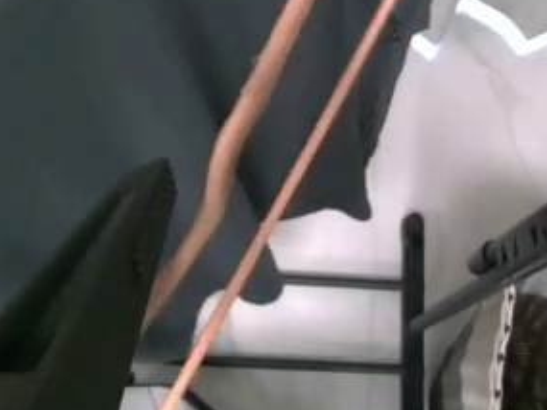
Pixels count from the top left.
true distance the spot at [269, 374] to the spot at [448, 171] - 19.6 in.
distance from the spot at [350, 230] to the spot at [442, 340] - 10.0 in.
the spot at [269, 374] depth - 41.4 in.
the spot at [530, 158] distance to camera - 45.7 in.
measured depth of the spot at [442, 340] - 41.0 in.
